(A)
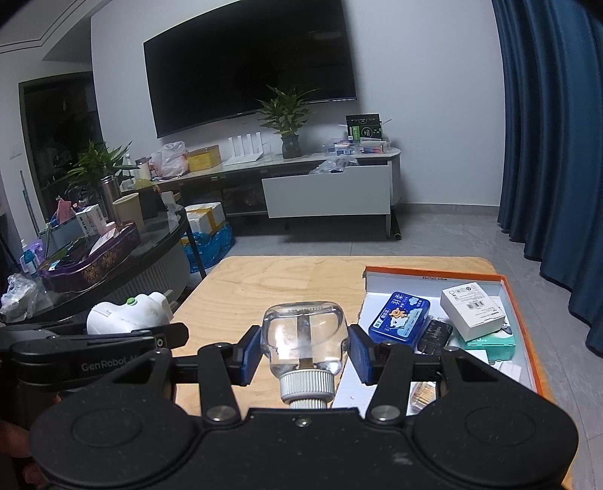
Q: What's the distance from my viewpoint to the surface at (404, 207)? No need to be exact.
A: Roughly 162 cm from the viewpoint.
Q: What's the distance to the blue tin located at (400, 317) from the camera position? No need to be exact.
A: It's about 33 cm away.
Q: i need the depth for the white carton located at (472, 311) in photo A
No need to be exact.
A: 28 cm from the camera.
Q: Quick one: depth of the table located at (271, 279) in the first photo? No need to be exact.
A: It's roughly 51 cm from the lens.
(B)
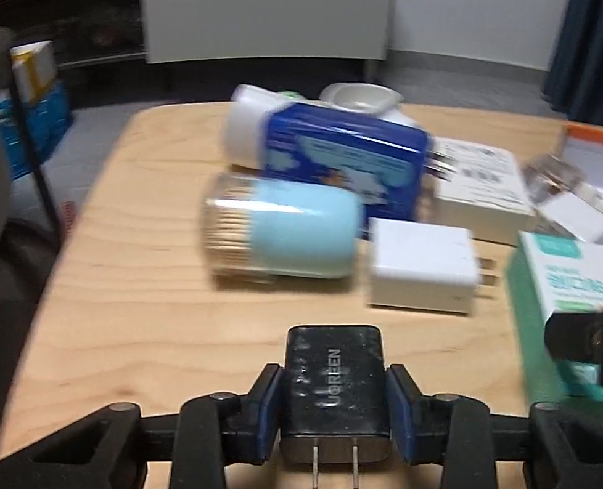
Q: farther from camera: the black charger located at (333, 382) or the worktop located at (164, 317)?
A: The worktop is further away.
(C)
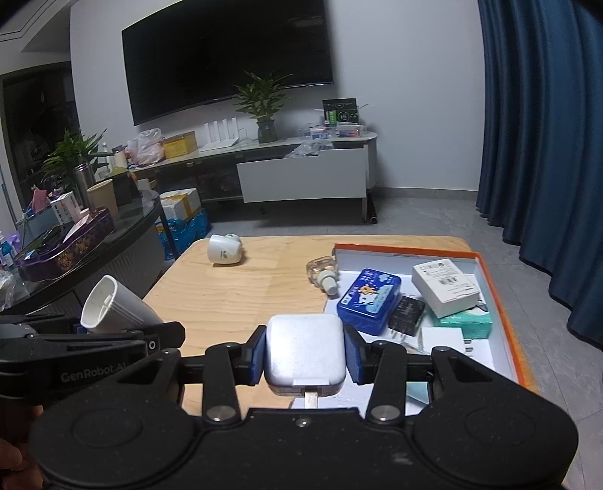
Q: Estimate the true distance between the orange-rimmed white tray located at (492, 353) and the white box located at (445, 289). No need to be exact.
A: It comes to 10 cm.
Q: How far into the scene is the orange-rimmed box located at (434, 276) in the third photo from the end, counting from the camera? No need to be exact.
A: 38 cm, roughly.
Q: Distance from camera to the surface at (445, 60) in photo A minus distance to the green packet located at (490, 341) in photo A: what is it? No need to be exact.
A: The surface at (445, 60) in photo A is farther by 81 cm.
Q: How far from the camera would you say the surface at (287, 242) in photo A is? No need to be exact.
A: Its depth is about 148 cm.
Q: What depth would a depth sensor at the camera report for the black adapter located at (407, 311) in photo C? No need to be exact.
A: Estimated at 31 cm.
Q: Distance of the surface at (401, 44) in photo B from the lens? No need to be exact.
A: That's 148 cm.
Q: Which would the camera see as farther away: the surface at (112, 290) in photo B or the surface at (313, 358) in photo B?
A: Farther: the surface at (112, 290) in photo B
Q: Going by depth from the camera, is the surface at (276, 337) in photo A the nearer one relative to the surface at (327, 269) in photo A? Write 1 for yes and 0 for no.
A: 1
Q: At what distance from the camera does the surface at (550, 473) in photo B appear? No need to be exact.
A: Estimated at 7 cm.
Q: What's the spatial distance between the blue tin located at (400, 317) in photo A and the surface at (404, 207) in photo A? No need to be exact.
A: About 144 cm apart.
